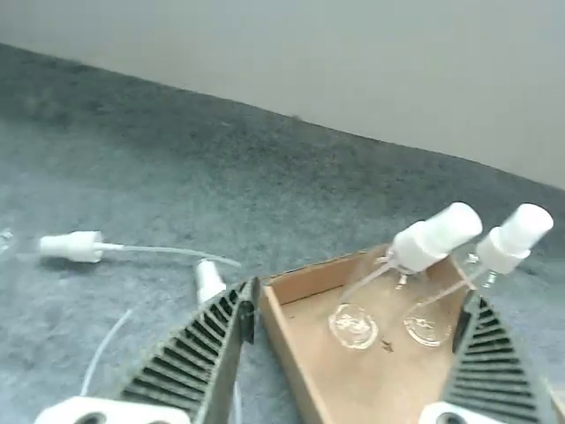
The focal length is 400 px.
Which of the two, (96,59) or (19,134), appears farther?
(96,59)

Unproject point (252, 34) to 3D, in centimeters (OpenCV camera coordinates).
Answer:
(-3.9, -17.2, 38.8)

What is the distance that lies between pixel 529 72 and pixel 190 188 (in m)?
0.333

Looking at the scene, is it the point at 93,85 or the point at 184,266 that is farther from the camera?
the point at 93,85

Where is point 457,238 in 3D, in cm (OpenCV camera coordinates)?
(8.0, 1.2, 19.4)

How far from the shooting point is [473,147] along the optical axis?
1.471 feet

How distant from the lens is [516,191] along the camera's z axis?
0.448m

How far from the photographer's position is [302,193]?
1.261ft

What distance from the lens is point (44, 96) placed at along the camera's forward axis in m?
0.397

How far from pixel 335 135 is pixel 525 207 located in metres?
0.254

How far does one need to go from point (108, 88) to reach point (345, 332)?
0.345 m

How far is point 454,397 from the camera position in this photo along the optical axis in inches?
3.25

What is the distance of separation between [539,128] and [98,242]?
0.433 metres

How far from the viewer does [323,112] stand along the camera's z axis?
1.454 feet

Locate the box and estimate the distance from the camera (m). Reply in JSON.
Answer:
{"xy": [305, 276], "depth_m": 0.288}

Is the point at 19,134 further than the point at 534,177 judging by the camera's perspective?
No

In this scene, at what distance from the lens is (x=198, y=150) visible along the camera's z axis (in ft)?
1.287

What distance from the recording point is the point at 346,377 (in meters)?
0.282
